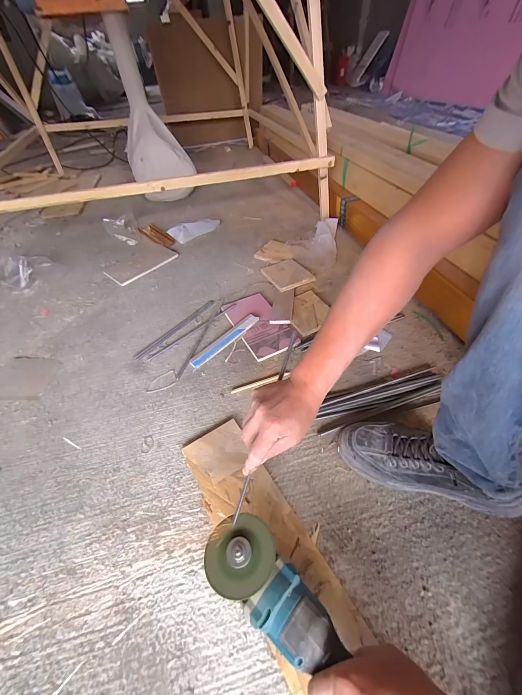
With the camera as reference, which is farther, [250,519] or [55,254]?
[55,254]

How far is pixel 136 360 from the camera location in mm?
702

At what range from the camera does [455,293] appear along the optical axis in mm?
713

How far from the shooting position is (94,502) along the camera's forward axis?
48.7 cm

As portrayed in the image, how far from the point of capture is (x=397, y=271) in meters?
0.331

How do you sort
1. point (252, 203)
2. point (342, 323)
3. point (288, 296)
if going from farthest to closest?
point (252, 203), point (288, 296), point (342, 323)

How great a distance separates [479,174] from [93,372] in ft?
2.473

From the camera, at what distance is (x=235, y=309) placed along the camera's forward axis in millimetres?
780

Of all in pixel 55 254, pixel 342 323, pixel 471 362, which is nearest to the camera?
pixel 471 362

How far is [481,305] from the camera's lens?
255 millimetres

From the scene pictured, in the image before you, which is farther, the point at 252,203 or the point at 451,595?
the point at 252,203

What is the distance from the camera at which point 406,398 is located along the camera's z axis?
56.0cm

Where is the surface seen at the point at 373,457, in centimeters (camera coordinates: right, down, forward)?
(17.9, 17.4, 45.3)

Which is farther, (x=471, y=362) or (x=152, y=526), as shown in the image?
(x=152, y=526)

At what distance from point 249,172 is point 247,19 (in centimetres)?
96.2

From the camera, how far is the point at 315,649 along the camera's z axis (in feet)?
0.949

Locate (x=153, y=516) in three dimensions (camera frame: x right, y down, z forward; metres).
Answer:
(-0.169, 0.269, 0.462)

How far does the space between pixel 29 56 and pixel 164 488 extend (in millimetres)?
2454

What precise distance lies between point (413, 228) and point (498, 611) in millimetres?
477

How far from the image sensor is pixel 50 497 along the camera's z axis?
1.643 ft

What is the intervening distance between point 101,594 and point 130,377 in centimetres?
38.7

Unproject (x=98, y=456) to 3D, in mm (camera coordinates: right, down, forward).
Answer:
(-301, 202, 541)
